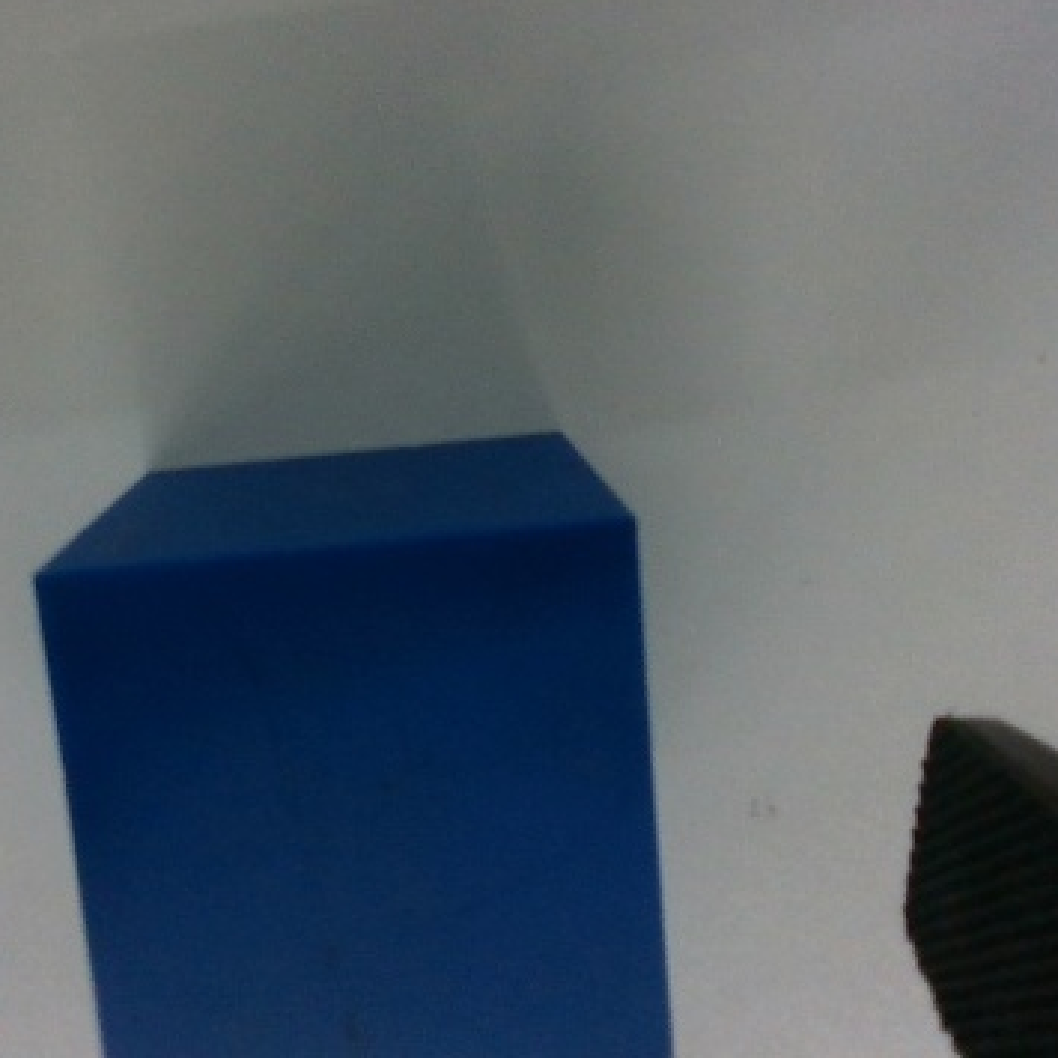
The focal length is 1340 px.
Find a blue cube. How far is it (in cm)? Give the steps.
Location: (344, 636)
Opposite edges: (67, 781), (647, 742)
Apparent size = √((647 - 67)² + (781 - 742)²) = 581 px
Physical size ≈ 5.3 cm
Depth = focal length × physical size / apparent size = 1340 × 5.3 / 581 = 12.2 cm
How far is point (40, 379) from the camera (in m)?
0.160
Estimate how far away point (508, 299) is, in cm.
15.9
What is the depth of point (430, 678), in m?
0.119
